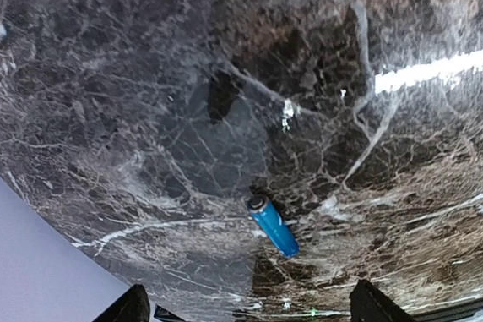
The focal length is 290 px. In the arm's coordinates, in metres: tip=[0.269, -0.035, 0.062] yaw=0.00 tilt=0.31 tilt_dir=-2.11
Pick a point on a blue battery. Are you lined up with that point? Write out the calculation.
Blue battery: at (262, 209)
Where the gripper would land: (264, 216)
Error right in the image ≈ -0.001 m
Error up in the image ≈ 0.004 m
Image right, in the arm's axes = (cos(yaw), sin(yaw)) = (cos(0.00), sin(0.00)) = (1.000, 0.000)
Image up, in the arm's axes = (-sin(yaw), cos(yaw)) = (0.000, 1.000)
Move = error right · image right + error up · image up = -0.001 · (1.000, 0.000) + 0.004 · (0.000, 1.000) = (-0.001, 0.004) m
Target = tip + move = (0.269, -0.035) + (-0.001, 0.004) = (0.268, -0.031) m
Distance to move = √((-0.001)² + 0.004²) = 0.004 m
Lined up (within 0.02 m)? 0.004 < 0.02, so yes
